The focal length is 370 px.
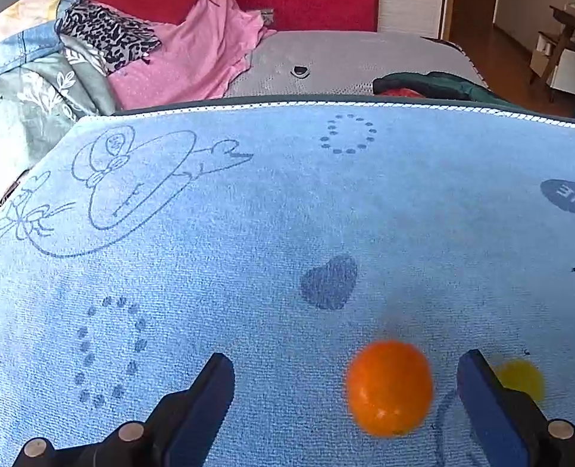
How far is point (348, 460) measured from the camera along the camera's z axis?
0.13m

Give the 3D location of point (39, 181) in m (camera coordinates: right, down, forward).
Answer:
(-0.250, -0.055, 0.302)

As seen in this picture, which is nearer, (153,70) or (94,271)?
(94,271)

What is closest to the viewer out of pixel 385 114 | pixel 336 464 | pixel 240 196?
pixel 336 464

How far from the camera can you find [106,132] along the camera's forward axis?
1.188 ft

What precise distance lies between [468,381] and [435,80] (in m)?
0.88

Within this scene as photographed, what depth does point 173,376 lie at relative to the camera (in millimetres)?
163

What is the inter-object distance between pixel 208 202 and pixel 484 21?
536.0cm

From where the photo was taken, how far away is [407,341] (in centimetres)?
16.7

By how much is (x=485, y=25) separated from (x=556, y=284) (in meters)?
5.29

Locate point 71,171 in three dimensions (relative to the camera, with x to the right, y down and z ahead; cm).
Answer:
(-21.2, -6.3, 30.8)

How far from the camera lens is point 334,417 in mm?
145

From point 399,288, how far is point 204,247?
0.12 metres

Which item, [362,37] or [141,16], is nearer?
[141,16]

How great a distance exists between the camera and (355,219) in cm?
23.0

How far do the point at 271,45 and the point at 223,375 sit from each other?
1.86 metres

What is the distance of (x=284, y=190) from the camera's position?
0.838 feet

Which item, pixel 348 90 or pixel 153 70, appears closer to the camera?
pixel 153 70

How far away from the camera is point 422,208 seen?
0.23 metres

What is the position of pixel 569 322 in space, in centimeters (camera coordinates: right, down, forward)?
(15.8, 4.9, 15.7)

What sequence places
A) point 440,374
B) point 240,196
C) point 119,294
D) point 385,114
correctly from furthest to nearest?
1. point 385,114
2. point 240,196
3. point 119,294
4. point 440,374

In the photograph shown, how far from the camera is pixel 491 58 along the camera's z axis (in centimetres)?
274.9

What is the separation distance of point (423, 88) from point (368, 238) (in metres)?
0.68
